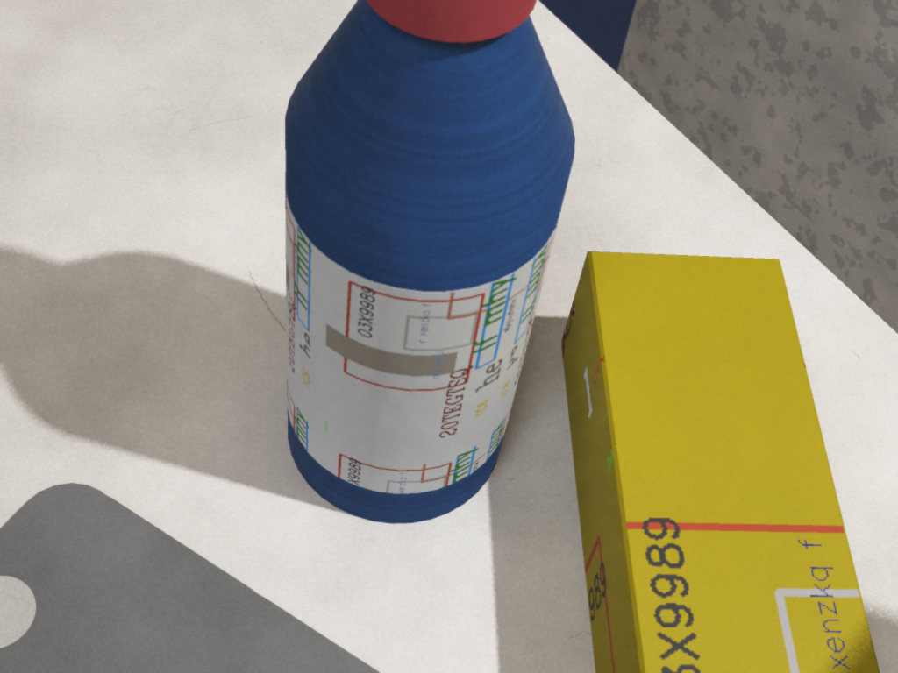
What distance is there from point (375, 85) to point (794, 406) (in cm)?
13.3

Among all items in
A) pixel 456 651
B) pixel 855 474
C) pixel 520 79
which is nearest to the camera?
pixel 520 79

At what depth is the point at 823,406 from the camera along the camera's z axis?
34.0 cm

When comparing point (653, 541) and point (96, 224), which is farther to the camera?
point (96, 224)

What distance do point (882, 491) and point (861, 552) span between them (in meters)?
0.020

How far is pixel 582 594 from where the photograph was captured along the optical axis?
0.984 feet

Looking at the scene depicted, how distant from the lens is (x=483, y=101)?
21.1 cm

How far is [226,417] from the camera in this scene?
31.9cm

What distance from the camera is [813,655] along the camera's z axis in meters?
0.252

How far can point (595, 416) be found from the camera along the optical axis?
0.296 meters

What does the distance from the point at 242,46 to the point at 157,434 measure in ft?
0.478

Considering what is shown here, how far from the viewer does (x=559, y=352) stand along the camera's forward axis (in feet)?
1.121

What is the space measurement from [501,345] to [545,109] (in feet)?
0.182

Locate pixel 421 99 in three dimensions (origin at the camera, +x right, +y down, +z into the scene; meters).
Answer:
(-0.005, -0.039, 0.209)

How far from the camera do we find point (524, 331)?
0.266 metres

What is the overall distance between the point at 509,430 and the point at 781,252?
10.7cm

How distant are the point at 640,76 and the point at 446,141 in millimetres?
538

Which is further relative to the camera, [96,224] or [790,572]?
[96,224]

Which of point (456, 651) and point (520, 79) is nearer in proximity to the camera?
point (520, 79)

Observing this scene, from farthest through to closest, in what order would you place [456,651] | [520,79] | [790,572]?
[456,651]
[790,572]
[520,79]

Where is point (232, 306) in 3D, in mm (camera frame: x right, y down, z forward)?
(-58, -8, 340)

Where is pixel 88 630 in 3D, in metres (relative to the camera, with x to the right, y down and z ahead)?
(-0.081, 0.066, 0.282)

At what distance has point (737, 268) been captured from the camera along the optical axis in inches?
12.28
